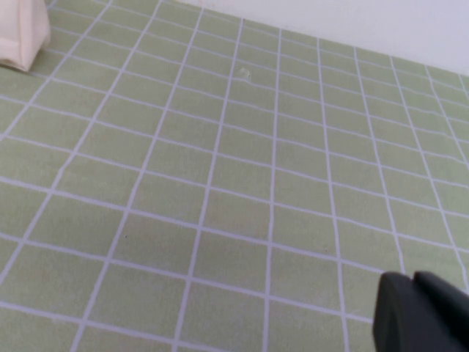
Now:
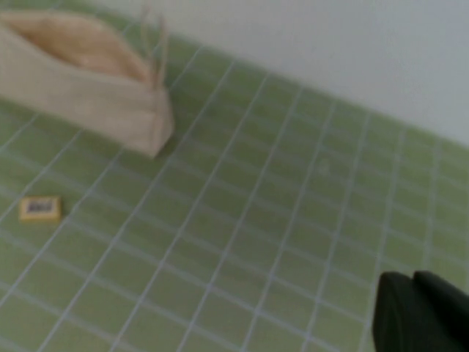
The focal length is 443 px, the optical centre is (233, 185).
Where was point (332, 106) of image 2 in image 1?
[241, 25]
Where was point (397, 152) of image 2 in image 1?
[320, 62]
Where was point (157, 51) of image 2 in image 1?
out of view
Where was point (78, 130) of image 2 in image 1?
out of view
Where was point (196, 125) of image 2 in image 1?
[82, 44]
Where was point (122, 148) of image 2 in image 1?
out of view
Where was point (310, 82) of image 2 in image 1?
[211, 4]
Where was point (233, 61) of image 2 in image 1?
out of view
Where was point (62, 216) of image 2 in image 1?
out of view
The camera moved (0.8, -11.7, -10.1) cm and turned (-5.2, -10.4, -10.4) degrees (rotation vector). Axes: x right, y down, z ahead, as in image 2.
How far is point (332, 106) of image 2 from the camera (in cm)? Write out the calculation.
Match in image 1: (241, 25)
Lens distortion: small
With the camera's turn undone = (241, 25) rotated by (5.2, 10.4, 10.4) degrees = (359, -15)
Shift in y = -15 - 106 = -121 px
Pixels from centre = -15 - 185 = -200 px
Depth = (focal length × move down - pixels from centre × move ahead) / shift = (443 × (-11.7) - (-200) × (-10.1)) / (-121) = (-5183.1 - 2020) / (-121) = -7203.1 / (-121) = 59.5 cm
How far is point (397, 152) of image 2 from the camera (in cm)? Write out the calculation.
Match in image 1: (320, 62)
Lens distortion: small
With the camera's turn undone = (320, 62) rotated by (5.2, 10.4, 10.4) degrees = (438, 36)
Shift in y = 36 - 152 = -116 px
Pixels from centre = 36 - 185 = -149 px
Depth = (focal length × move down - pixels from centre × move ahead) / shift = (443 × (-11.7) - (-149) × (-10.1)) / (-116) = (-5183.1 - 1504.9) / (-116) = -6688 / (-116) = 57.7 cm
